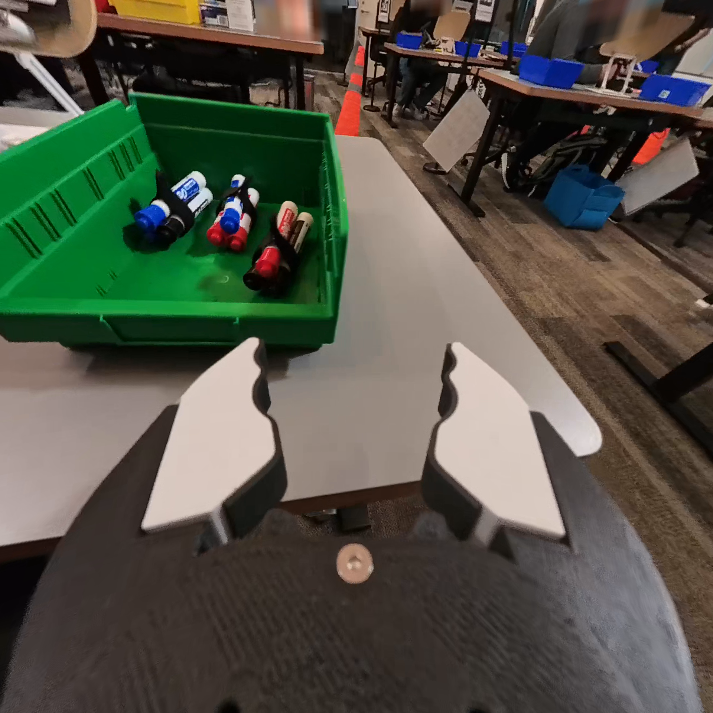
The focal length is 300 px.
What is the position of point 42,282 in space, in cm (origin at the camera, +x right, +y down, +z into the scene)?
(-21.1, -5.0, 20.2)

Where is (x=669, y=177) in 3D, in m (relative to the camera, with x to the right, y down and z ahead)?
(2.139, -1.223, 2.043)

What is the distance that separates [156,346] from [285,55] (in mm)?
1845

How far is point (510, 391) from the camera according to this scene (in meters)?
0.097

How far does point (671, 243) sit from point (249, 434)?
10.823ft

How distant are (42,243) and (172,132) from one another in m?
0.220

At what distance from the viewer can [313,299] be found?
0.283 m

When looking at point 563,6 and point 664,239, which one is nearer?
point 563,6

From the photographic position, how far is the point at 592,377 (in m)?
1.231

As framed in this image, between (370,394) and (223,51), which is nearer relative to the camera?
(370,394)

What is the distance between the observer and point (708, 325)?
5.130 ft

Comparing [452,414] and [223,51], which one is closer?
[452,414]

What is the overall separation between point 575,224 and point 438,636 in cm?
284.4

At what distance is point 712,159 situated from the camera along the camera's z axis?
202.4 centimetres

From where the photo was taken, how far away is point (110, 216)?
0.879 ft

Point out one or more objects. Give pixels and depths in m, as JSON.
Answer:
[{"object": "blue bin", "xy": [582, 197], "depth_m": 2.079}, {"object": "strapped marker bundles", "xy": [276, 247], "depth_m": 0.268}, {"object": "smooth grey table", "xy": [386, 270], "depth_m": 0.332}, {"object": "orange traffic cone", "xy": [349, 110], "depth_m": 2.544}, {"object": "green bin", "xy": [166, 316], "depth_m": 0.183}]

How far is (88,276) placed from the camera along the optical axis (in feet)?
0.788

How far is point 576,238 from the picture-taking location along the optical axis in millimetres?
2108
